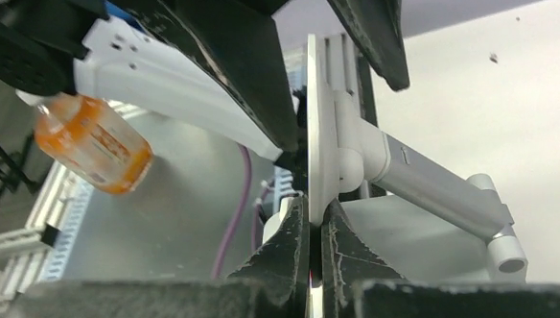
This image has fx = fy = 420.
Work out how much farther the point at column 332, row 33 lies from the camera than the point at column 195, row 22 does.
(A) 20.8 inches (B) 10.0 inches

A

Which is more close to camera, the point at column 100, row 190 or the point at column 481, row 99?
(A) the point at column 100, row 190 (B) the point at column 481, row 99

B

What's the z-distance of the point at column 507, row 157 from the camera?
(A) 9.2 inches (B) 17.7 inches

B

